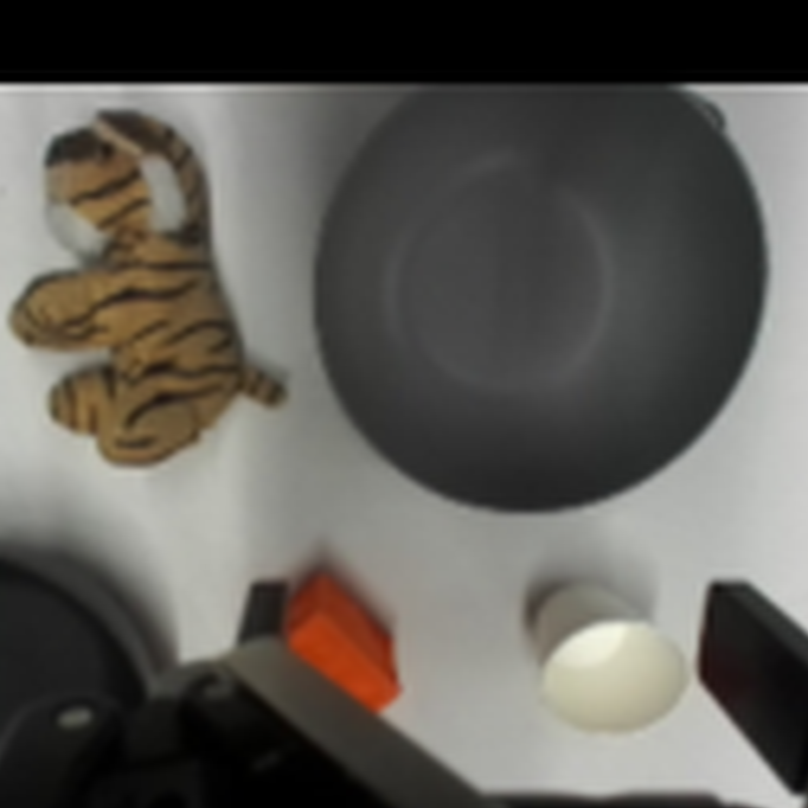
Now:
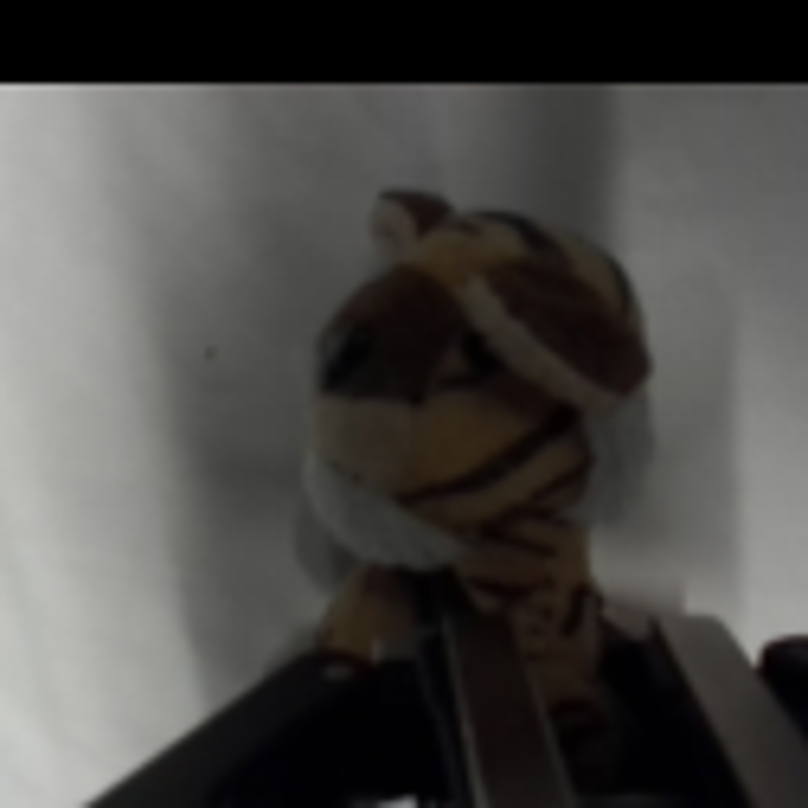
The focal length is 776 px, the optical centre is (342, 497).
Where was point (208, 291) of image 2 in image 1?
[5, 160]
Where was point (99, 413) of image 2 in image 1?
out of view
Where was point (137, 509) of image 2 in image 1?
out of view
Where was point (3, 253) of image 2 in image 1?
out of view
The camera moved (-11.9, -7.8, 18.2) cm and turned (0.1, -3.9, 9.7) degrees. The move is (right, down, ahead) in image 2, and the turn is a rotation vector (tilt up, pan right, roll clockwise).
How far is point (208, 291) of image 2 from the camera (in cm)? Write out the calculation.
Same point in image 1: (5, 160)
Lens distortion: small
Corrected for the turn = (5, 160) rotated by (-0.1, 3.9, -9.7) degrees = (16, 227)
Parallax in x = 16 - 208 = -192 px
Pixels from centre = 16 - 342 = -326 px
Depth = (focal length × move right - pixels from centre × move ahead) / parallax = (776 × (-11.9) - (-326) × 18.2) / (-192) = (-9234.4 - (-5933.2)) / (-192) = -3301.2 / (-192) = 17.2 cm
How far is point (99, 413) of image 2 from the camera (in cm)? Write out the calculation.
Same point in image 1: out of view, so can't triangulate
Depth by eye ≈ 18.0 cm
